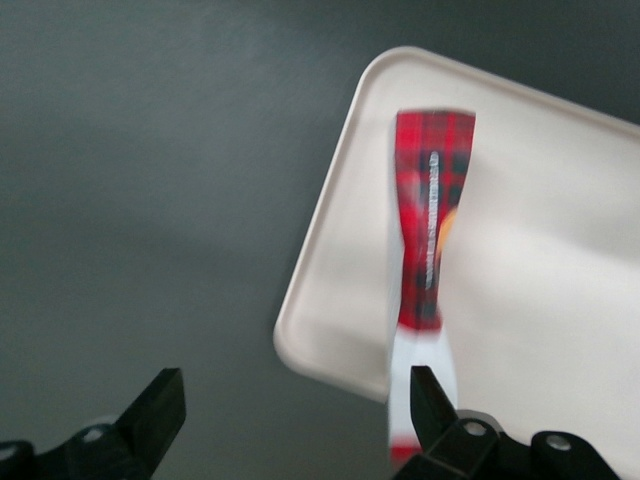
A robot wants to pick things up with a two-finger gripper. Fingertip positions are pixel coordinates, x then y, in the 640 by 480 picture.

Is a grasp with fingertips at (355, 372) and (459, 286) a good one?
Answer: Yes

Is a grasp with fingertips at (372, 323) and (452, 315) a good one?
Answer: Yes

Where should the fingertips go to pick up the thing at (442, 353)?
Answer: [[376, 289], [452, 289]]

